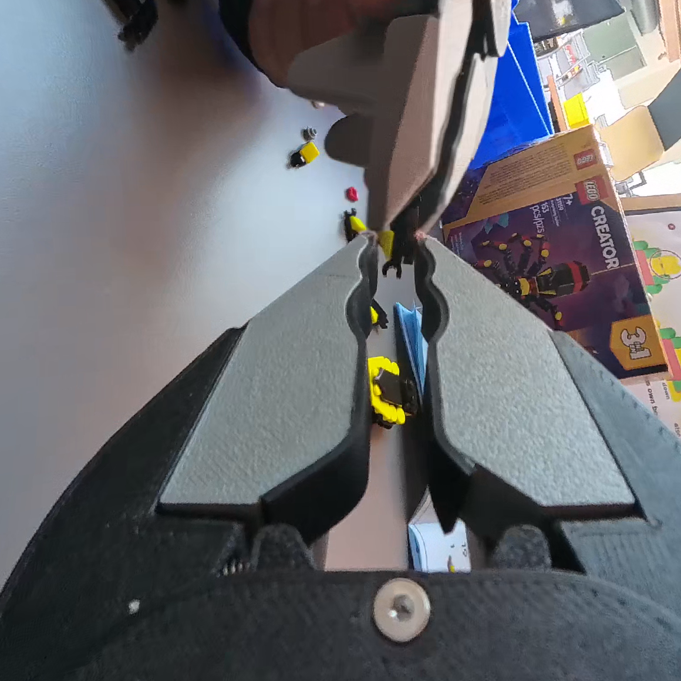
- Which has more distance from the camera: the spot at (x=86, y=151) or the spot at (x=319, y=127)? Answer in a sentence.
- The spot at (x=319, y=127) is more distant.
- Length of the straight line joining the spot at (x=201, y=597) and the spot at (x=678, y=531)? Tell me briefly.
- Close to 5.8 centimetres.
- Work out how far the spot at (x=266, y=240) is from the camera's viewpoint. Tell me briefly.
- About 22.0 centimetres from the camera.
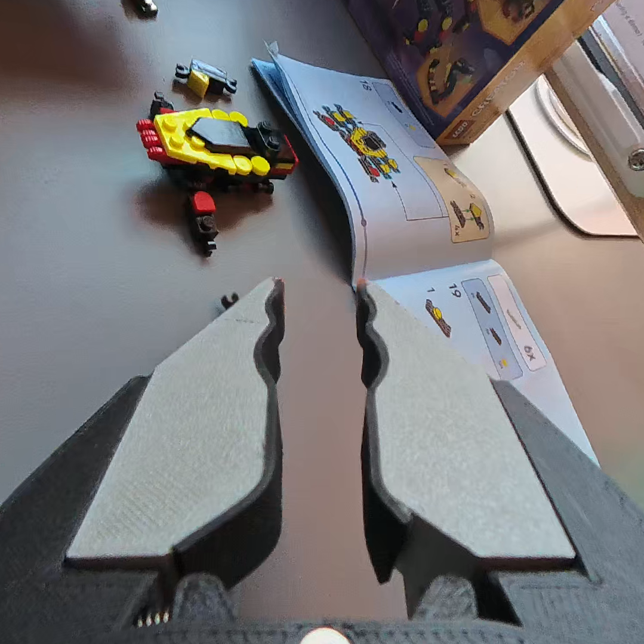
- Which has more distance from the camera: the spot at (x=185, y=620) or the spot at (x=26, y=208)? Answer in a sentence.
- The spot at (x=26, y=208) is more distant.
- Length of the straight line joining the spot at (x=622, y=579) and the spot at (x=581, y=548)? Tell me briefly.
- Close to 0.5 centimetres.
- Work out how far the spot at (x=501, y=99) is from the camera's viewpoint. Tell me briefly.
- About 27.9 centimetres from the camera.
